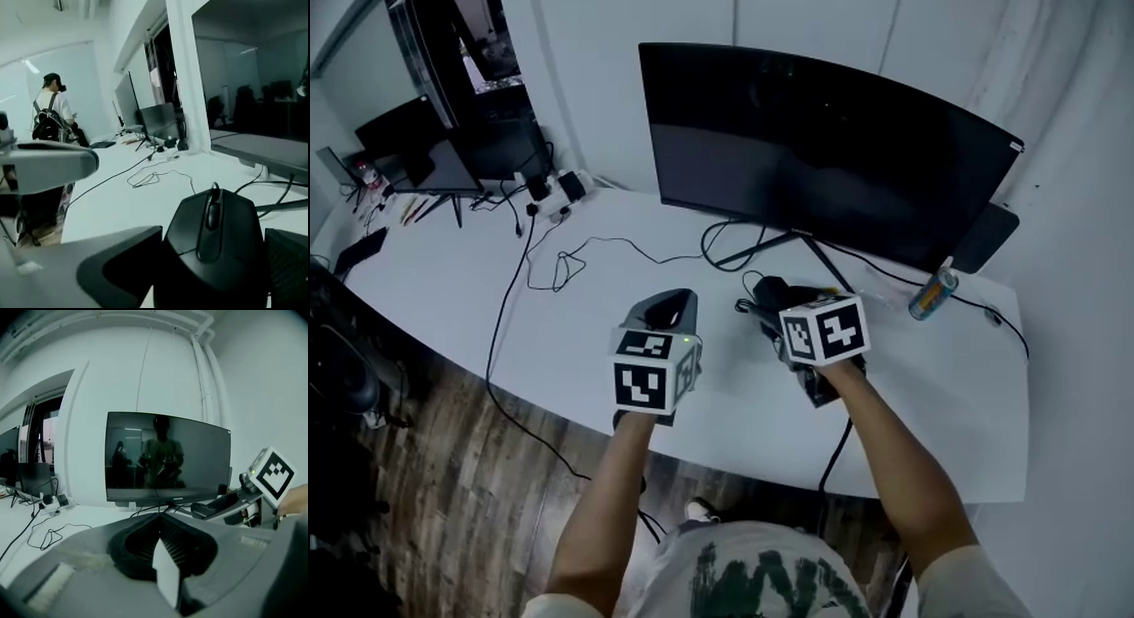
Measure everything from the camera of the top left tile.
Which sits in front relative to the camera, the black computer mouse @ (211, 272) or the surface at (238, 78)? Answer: The black computer mouse @ (211, 272).
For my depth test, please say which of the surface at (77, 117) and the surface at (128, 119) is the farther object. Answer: The surface at (77, 117).
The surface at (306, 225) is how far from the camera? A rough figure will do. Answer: 17 centimetres.
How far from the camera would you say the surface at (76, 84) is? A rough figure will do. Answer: 255 centimetres.
